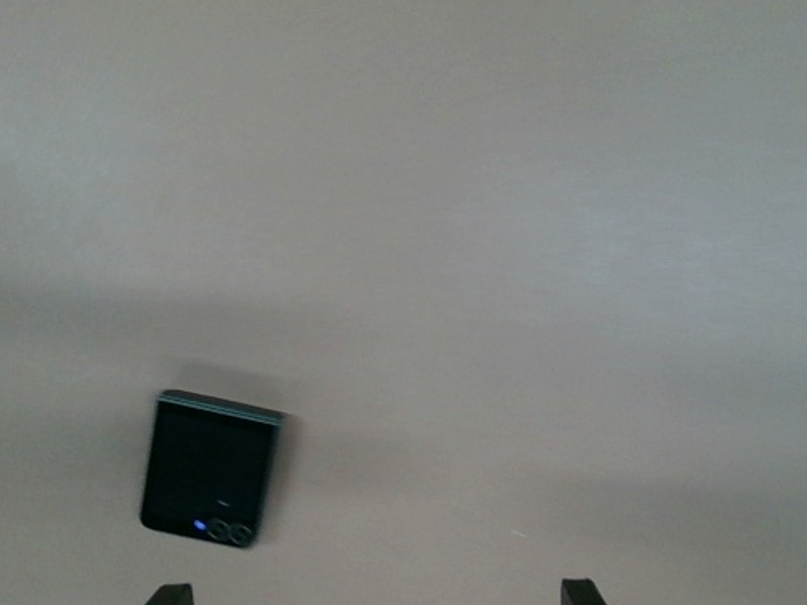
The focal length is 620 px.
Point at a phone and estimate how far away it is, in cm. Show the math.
Position in the image: (214, 445)
Edge pixels: (192, 536), (222, 400)
Size in pixels = √((222 - 192)² + (536 - 400)²) = 139 px
Actual size ≈ 8.4 cm
Distance = focal length · actual size / size in pixels = 620 · 8.4 / 139 = 37.5 cm
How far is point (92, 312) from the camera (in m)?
0.359
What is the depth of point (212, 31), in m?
0.338
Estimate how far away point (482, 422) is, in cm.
37.2
